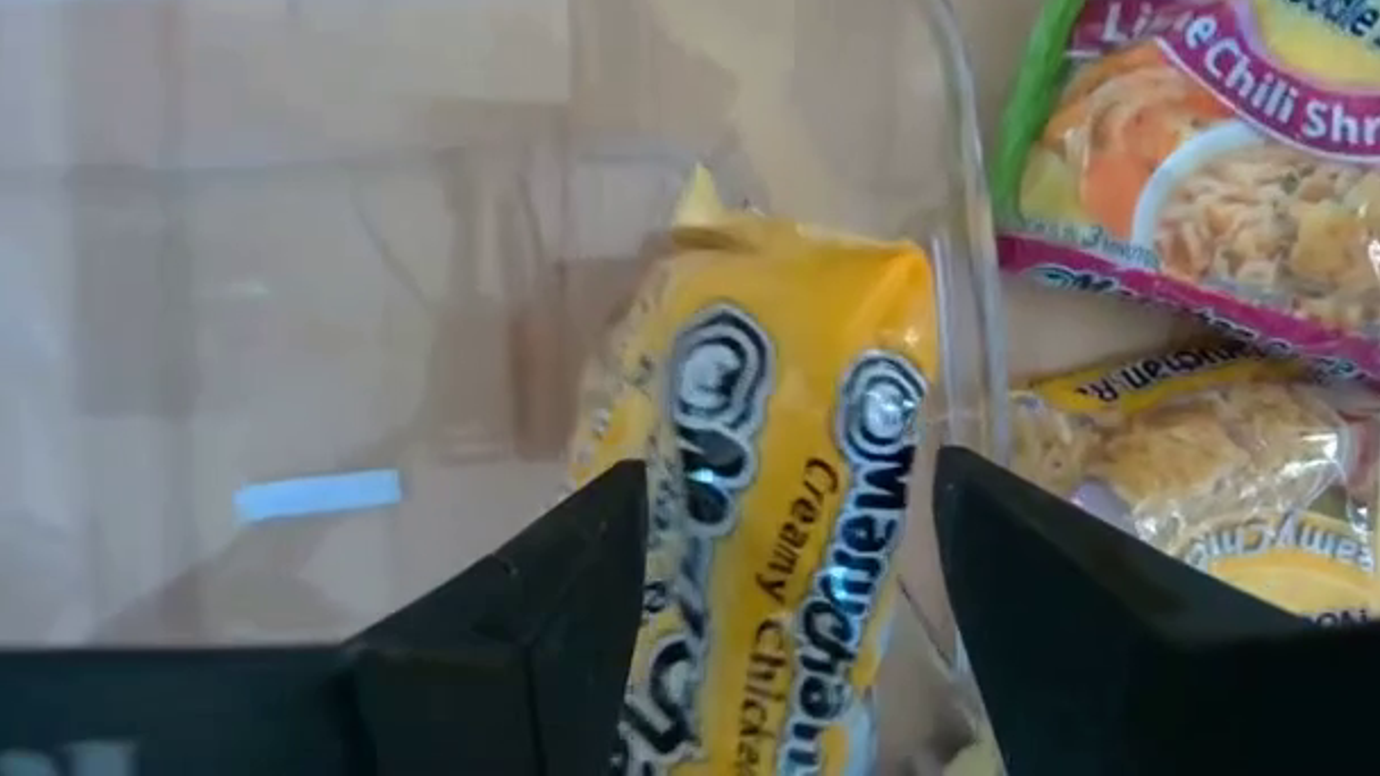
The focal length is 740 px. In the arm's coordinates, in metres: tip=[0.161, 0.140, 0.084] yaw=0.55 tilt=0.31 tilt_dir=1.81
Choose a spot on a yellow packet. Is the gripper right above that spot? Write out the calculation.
Yellow packet: pixel (779, 482)
Spot straight below the gripper: (794, 490)
Offset right in the image ~ -0.004 m
Offset up in the image ~ 0.003 m
Image right, in the arm's axes = (cos(yaw), sin(yaw)) = (cos(0.55), sin(0.55)) = (0.853, 0.523)
Image up, in the arm's axes = (-sin(yaw), cos(yaw)) = (-0.523, 0.853)
Move = offset right * image right + offset up * image up = -0.004 * (0.853, 0.523) + 0.003 * (-0.523, 0.853) = (-0.005, 0.000) m
Goal = tip + move = (0.161, 0.140) + (-0.005, 0.000) = (0.156, 0.140) m
Distance to move = sqrt((-0.005)**2 + 0.000**2) = 0.005 m
Lined up (within 0.02 m)? 0.005 < 0.02, so yes
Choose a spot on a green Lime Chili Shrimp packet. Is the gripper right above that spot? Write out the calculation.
Green Lime Chili Shrimp packet: pixel (1233, 166)
Spot straight below the gripper: (794, 490)
Offset right in the image ~ 0.107 m
Offset up in the image ~ 0.059 m
Image right, in the arm's axes = (cos(yaw), sin(yaw)) = (cos(0.55), sin(0.55)) = (0.853, 0.523)
Image up, in the arm's axes = (-sin(yaw), cos(yaw)) = (-0.523, 0.853)
Move = offset right * image right + offset up * image up = 0.107 * (0.853, 0.523) + 0.059 * (-0.523, 0.853) = (0.060, 0.106) m
Goal = tip + move = (0.161, 0.140) + (0.060, 0.106) = (0.221, 0.246) m
Distance to move = sqrt(0.060**2 + 0.106**2) = 0.122 m
Lined up (within 0.02 m)? 0.122 >= 0.02, so no
